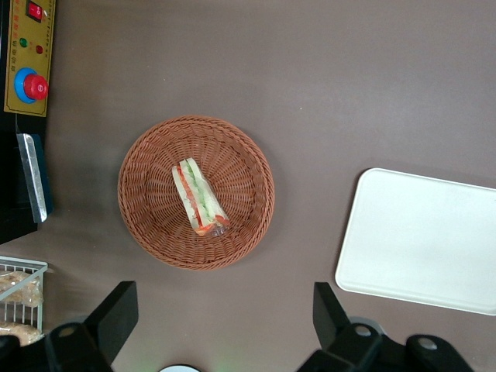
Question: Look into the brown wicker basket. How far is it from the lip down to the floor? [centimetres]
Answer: Around 4 cm.

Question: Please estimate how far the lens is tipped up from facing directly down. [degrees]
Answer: Around 10°.

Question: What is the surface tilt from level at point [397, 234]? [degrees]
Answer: Around 0°.

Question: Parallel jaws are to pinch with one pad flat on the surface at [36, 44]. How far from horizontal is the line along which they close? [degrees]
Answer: Around 3°.

